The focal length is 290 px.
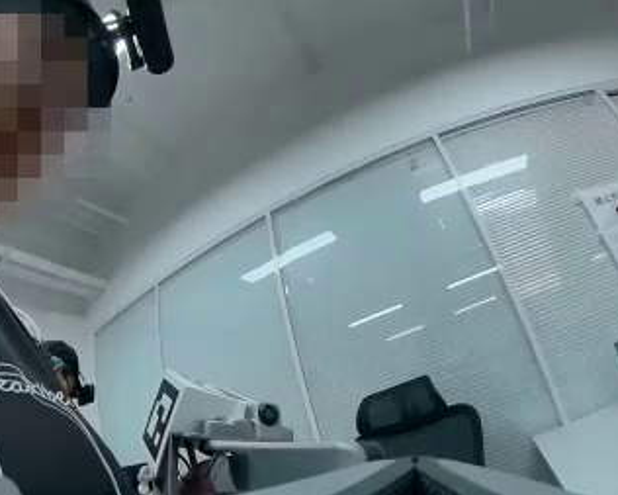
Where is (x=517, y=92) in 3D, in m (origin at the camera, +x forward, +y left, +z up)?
(1.512, -1.184, 1.054)

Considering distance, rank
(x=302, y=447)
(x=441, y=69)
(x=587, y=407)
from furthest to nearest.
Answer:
(x=441, y=69) → (x=587, y=407) → (x=302, y=447)

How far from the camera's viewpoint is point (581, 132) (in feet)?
3.96

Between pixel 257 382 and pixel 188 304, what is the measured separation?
821 mm

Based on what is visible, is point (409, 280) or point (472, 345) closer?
point (472, 345)

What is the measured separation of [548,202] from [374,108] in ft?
4.19

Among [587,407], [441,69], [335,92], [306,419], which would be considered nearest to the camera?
[587,407]

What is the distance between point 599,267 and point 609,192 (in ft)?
1.41

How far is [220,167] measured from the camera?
2478mm

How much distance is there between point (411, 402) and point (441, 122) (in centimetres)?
158.3

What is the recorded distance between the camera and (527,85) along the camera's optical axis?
150.6cm

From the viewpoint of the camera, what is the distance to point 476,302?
1.14 m

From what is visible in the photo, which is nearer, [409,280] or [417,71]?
[409,280]

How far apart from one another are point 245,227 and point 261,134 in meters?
0.80

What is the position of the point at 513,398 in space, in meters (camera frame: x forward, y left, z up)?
(0.890, -0.802, -0.600)

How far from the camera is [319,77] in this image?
228.2 cm

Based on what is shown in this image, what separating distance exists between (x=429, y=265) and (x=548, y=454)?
97.0 centimetres

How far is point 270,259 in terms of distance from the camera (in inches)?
72.41

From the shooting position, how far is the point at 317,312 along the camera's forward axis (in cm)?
153.4

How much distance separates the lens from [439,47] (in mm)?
1928

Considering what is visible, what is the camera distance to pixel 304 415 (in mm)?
1340

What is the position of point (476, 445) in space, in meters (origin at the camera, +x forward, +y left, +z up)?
(0.717, -0.515, -0.647)

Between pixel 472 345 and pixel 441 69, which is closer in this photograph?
pixel 472 345
